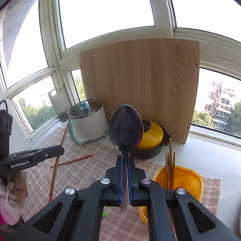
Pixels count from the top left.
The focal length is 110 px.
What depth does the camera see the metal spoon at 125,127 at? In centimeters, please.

12.5

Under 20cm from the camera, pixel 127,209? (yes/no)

No

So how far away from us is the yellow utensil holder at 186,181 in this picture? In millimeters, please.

218

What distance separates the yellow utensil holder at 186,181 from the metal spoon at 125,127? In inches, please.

9.1

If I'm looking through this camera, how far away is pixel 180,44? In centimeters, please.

26.8

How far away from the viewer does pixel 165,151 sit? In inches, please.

16.6

